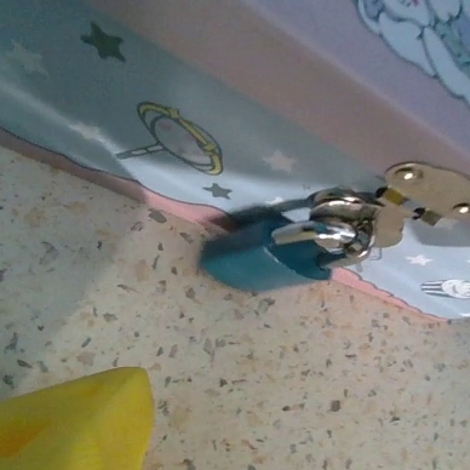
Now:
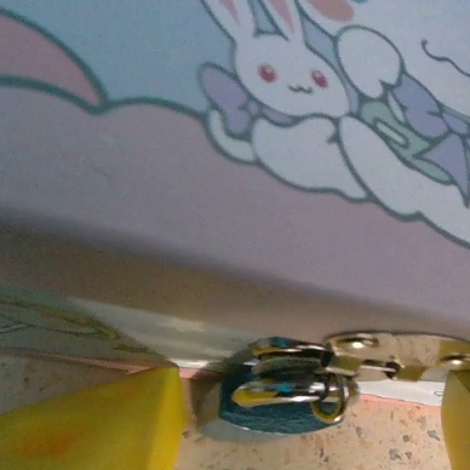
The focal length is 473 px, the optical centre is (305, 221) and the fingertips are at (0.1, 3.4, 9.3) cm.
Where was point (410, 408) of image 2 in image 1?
[375, 301]
